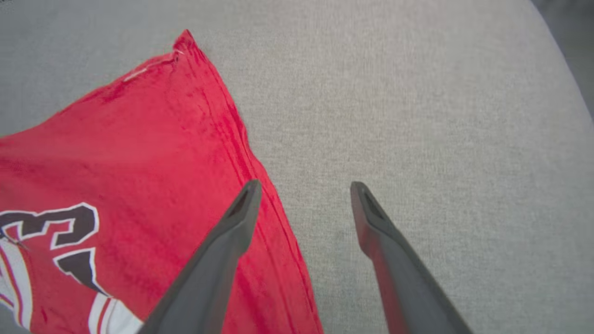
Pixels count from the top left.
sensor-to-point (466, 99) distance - 0.21m.
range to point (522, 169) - 0.19m.
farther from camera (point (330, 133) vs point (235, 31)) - Point (235, 31).
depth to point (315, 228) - 0.18m.
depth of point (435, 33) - 0.24m.
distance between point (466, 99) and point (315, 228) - 0.19m.
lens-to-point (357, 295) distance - 0.17m.
